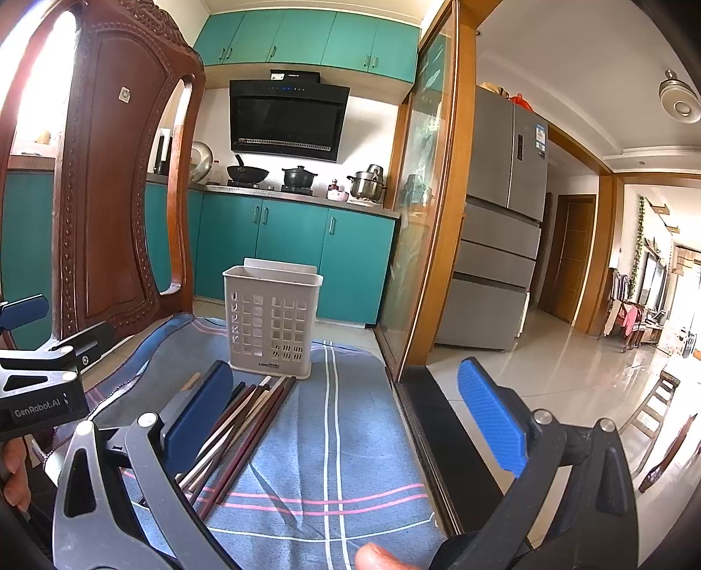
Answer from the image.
Looking through the camera, the spot at 150,233 is about 1033 millimetres away.
The camera is separated from the spot at 383,164 by 2053 millimetres.
The spot at 408,120 has a depth from the camera of 1712 millimetres.
In the depth comparison of the spot at 225,339 and the spot at 278,399, the closer one is the spot at 278,399.
The depth of the spot at 394,250 is 1713 millimetres.
